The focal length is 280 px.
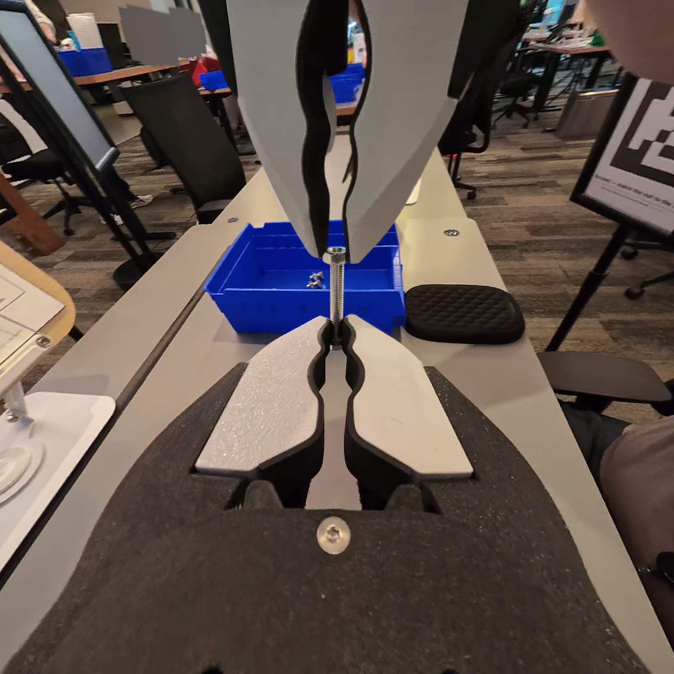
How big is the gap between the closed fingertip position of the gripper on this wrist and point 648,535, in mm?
427

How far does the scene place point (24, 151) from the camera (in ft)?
7.734

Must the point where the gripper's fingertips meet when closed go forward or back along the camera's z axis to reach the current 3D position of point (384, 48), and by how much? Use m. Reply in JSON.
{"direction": "back", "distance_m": 0.073}

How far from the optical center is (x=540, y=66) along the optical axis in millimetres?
3879

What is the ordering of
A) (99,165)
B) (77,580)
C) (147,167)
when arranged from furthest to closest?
(147,167) → (99,165) → (77,580)

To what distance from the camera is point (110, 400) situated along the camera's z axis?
15.99 inches

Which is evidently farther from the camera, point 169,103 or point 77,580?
point 169,103

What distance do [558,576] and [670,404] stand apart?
0.894m

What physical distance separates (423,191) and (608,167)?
440 millimetres

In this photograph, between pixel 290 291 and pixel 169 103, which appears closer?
pixel 290 291

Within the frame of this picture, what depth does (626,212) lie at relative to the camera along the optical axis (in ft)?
1.935

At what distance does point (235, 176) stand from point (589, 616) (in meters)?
1.746

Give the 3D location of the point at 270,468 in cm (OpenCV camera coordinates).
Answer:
(-1.5, 3.0, 6.4)

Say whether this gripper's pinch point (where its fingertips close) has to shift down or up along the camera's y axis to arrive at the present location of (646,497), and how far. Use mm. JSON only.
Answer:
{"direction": "down", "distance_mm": 187}

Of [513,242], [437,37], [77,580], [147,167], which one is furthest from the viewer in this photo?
[147,167]

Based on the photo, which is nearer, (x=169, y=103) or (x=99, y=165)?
(x=99, y=165)

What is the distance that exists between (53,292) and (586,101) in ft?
15.031

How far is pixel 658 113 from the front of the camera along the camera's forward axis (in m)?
0.498

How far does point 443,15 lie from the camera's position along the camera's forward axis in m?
0.065

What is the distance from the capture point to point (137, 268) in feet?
6.296

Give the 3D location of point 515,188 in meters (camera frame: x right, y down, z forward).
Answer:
(1.529, -1.273, 2.427)

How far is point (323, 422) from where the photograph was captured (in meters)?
0.075

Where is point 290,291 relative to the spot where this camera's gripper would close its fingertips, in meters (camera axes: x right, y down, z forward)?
(-0.063, -0.055, 0.246)

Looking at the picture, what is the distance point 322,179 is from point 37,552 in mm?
448

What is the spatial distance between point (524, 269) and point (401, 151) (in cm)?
195.5

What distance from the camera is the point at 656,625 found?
0.727 feet

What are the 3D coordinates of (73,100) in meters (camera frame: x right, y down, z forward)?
(-0.661, -0.594, 0.710)
